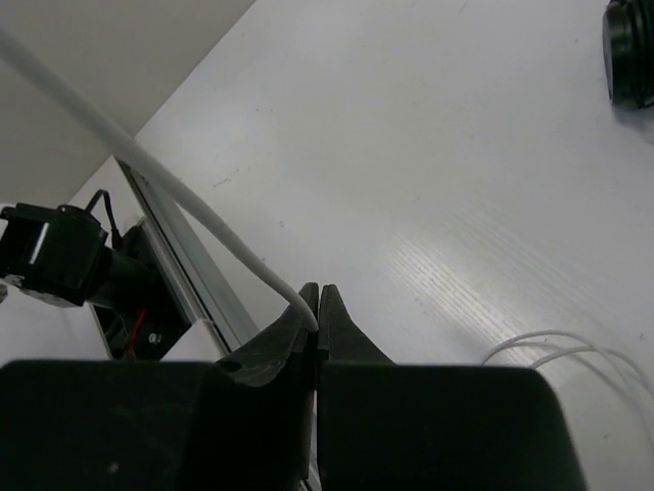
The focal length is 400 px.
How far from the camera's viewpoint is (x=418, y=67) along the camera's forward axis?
1.351ft

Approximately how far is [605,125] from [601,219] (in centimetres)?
7.8

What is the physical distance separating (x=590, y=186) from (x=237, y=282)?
0.320 meters

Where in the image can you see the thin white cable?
(175, 188)

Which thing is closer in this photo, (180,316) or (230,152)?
(180,316)

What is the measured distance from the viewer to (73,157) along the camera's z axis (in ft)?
2.015

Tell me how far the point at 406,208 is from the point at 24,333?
0.570 m

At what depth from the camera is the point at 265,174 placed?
458mm

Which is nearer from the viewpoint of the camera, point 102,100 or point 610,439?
point 610,439

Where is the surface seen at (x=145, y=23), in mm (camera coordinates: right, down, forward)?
(-277, -319, 577)

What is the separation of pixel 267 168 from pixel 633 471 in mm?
401

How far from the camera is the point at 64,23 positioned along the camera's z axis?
1.724 feet

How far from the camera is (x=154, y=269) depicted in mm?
469

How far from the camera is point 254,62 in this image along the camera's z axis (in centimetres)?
56.5

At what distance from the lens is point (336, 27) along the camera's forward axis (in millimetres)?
508

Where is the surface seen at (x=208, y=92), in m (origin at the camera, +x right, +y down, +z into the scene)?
(-0.189, -0.223, 0.593)

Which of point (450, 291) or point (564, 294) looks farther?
point (450, 291)

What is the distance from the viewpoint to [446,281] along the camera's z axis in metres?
0.306
